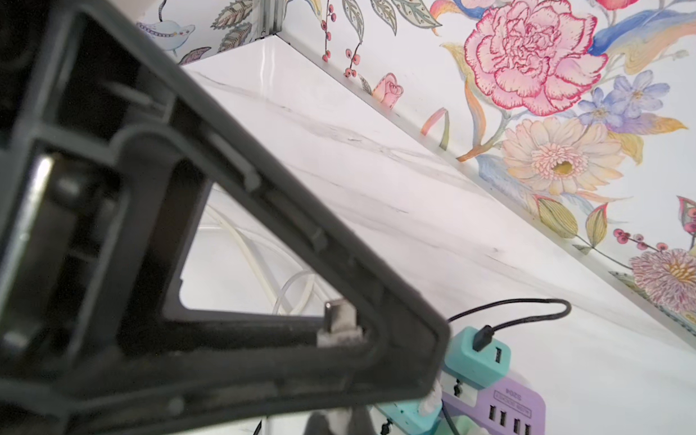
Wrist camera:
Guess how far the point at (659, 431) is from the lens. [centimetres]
The point at (659, 431) sits about 39.1 cm away.

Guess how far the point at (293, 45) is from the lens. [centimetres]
The point at (293, 45) sits about 72.5 cm away.

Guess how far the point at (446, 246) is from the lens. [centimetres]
The point at (446, 246) sits about 47.5 cm away.

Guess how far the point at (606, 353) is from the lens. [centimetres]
The point at (606, 353) sits about 43.3 cm away.

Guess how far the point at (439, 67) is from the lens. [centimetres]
The point at (439, 67) sits about 55.8 cm away.

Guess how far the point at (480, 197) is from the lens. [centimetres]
The point at (480, 197) sits about 54.4 cm away.

